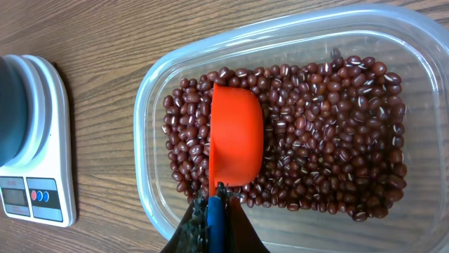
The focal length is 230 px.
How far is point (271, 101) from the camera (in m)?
0.147
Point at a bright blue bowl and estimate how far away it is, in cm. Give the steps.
Location: (12, 98)
Edge pixels: (13, 69), (13, 157)
Apparent size = 157 - 69 = 88 px
Actual size ≈ 10.0 cm
Distance from the camera = focal length × actual size / apparent size = 230 × 10.0 / 88 = 26.1 cm
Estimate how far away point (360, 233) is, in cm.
15.3
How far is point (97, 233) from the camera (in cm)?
27.0
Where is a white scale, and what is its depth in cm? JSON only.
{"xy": [36, 185], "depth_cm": 28.9}
